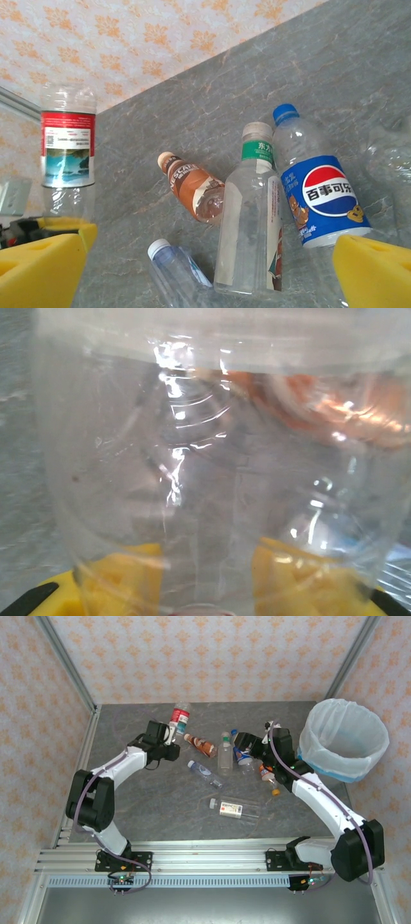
The lateral shift required before the jaws line up with the Pepsi bottle near column 324, row 186 is 11.1 cm to the right.
The approach depth from the fingertips to the Pepsi bottle near column 324, row 186 is about 13.1 cm.
